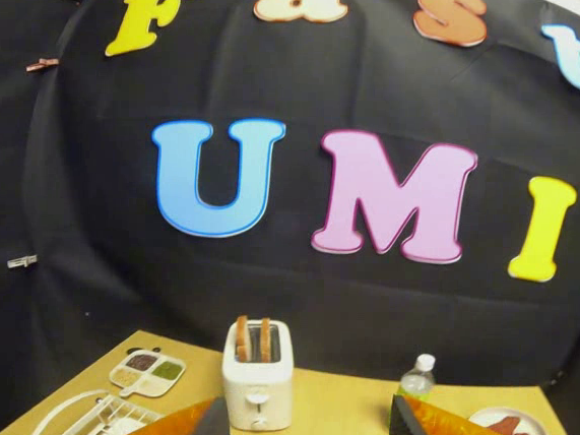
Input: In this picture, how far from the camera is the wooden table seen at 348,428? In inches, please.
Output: 22.6
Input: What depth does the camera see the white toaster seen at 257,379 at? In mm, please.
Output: 501
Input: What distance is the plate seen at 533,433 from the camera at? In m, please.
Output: 0.511
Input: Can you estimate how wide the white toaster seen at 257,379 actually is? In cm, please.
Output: 11.6
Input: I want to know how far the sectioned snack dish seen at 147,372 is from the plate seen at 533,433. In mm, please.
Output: 856
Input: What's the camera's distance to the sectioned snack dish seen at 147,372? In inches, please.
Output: 25.0
